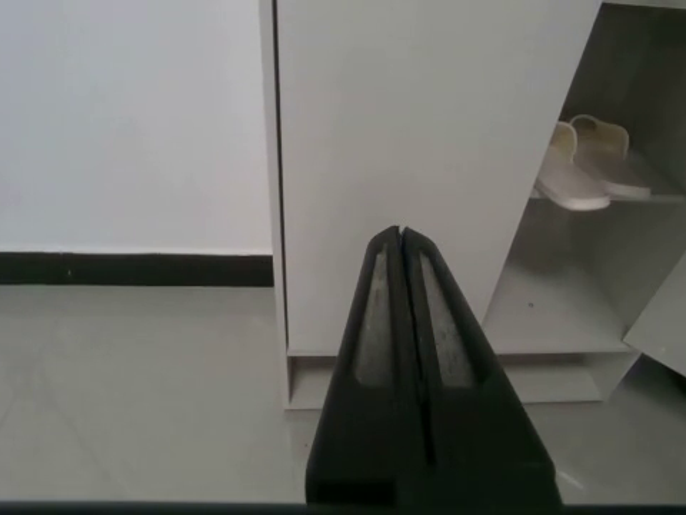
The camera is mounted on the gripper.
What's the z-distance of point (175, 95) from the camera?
Depth: 56.4cm.
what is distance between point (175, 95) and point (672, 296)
Best guess: 60.6cm.
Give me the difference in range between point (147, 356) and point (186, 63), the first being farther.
Depth difference is 10.8cm.
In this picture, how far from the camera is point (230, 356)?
About 65.5cm from the camera.
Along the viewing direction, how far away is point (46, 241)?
I'd estimate 68.8cm.
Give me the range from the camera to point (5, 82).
55.2cm or so.
